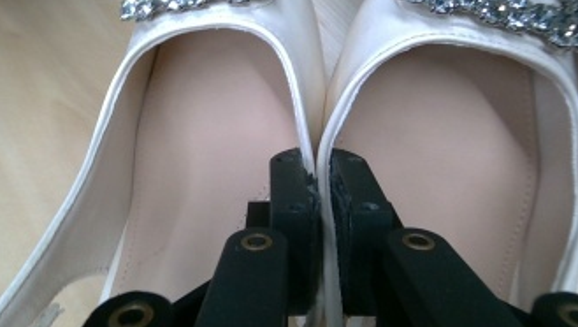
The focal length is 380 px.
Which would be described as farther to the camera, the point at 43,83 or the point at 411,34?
the point at 43,83

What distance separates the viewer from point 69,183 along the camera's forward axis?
0.21 meters

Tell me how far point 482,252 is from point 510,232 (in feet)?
0.04

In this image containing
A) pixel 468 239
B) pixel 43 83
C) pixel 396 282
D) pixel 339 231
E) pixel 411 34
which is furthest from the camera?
pixel 43 83

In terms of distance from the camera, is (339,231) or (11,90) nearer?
(339,231)

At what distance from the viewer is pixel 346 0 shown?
18.7 centimetres

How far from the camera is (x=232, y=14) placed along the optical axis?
0.402 ft

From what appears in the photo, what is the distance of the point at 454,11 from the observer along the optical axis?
112mm

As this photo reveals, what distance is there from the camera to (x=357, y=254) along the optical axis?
79 millimetres

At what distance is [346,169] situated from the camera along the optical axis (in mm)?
95

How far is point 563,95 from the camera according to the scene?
0.12 metres

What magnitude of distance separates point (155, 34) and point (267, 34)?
1.46 inches

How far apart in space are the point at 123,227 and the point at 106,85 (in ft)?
0.28

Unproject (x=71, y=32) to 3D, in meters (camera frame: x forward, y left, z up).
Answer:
(0.220, 0.128, 0.077)

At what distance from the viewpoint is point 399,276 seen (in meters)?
0.07

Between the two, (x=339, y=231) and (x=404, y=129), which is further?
(x=404, y=129)

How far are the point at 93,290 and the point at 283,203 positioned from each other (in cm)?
16.1

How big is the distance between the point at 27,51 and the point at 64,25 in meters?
0.03

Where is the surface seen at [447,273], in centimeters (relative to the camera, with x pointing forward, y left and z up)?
(6.3, -2.6, -1.8)

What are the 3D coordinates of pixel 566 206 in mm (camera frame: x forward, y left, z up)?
(125, -91, -14)

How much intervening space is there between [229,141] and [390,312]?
0.12 metres

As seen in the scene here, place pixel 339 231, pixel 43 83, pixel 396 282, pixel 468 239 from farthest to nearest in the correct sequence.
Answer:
1. pixel 43 83
2. pixel 468 239
3. pixel 339 231
4. pixel 396 282

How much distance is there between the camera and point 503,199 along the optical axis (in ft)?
0.51
